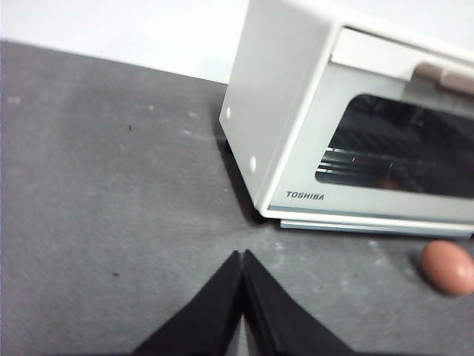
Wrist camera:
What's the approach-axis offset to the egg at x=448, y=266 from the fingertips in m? Roughly 0.184m.
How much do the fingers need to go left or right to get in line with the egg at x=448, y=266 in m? 0.207m to the right.
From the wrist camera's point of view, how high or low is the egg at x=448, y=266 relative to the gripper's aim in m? 0.132m down.
